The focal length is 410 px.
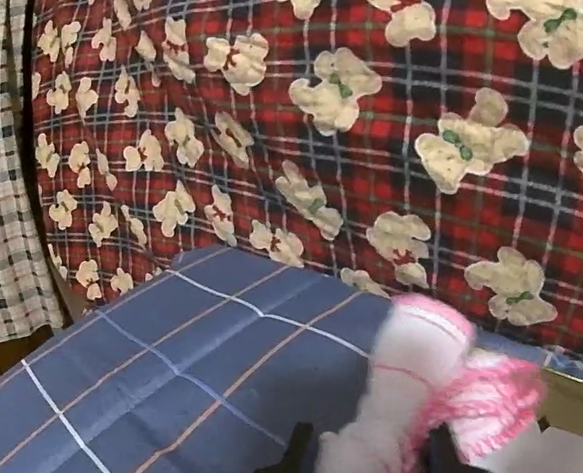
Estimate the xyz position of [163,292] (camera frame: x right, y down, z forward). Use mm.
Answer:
(-129, 50, 390)

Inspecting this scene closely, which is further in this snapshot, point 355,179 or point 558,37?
point 355,179

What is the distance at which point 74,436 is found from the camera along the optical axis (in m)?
0.225

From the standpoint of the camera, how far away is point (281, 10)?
0.299m

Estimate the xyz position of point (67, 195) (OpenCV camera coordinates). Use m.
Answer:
(-0.407, -0.095, 0.657)

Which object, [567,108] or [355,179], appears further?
[355,179]

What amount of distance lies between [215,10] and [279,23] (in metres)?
0.079

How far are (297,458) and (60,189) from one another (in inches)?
28.67

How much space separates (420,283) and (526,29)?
22.3cm

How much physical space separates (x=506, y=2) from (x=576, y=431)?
0.928 ft

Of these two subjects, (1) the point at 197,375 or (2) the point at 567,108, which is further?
(1) the point at 197,375

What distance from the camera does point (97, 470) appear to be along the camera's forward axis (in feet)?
0.659

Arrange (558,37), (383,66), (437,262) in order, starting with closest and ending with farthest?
(558,37) → (383,66) → (437,262)

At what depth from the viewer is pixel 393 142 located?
0.285 m

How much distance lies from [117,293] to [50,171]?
0.868 feet

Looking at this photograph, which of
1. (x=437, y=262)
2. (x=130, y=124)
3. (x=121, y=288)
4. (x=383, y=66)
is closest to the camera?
(x=383, y=66)

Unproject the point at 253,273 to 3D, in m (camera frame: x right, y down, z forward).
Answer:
(-0.040, 0.037, 0.415)

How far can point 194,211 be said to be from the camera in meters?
0.529

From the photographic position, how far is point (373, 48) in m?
0.265

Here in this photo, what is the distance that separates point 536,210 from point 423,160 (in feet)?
0.282

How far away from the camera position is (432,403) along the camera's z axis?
110mm

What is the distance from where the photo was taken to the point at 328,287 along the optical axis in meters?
0.383

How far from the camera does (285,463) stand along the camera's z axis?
0.090 m
